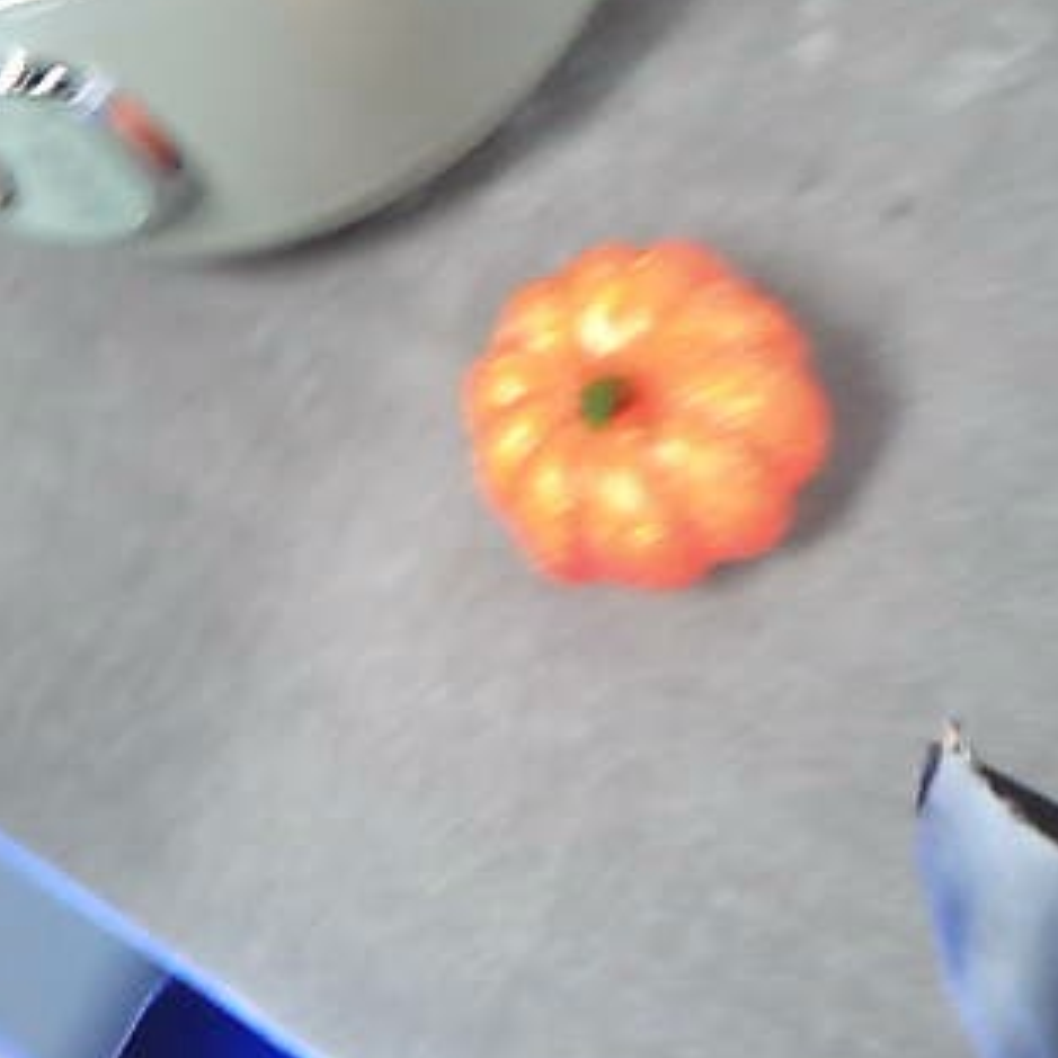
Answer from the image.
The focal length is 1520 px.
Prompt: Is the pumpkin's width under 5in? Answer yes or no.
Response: yes

